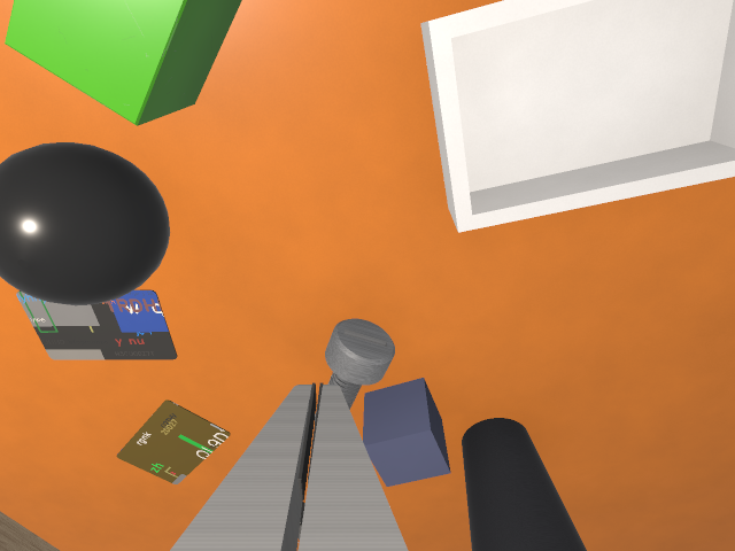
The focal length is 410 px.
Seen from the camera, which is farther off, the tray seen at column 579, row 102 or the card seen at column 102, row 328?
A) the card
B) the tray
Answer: A
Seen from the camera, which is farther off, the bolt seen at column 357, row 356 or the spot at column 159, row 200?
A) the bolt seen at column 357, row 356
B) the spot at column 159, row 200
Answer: A
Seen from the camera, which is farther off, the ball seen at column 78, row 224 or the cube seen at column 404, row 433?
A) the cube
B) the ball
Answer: A
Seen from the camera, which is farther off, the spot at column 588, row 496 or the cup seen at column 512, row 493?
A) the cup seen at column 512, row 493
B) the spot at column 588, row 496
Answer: B
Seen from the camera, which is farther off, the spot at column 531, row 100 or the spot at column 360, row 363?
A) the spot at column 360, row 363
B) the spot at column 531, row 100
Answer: A
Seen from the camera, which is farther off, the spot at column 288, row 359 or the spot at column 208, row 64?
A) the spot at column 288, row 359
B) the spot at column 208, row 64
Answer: A
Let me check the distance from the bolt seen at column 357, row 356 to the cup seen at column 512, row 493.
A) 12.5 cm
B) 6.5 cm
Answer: A
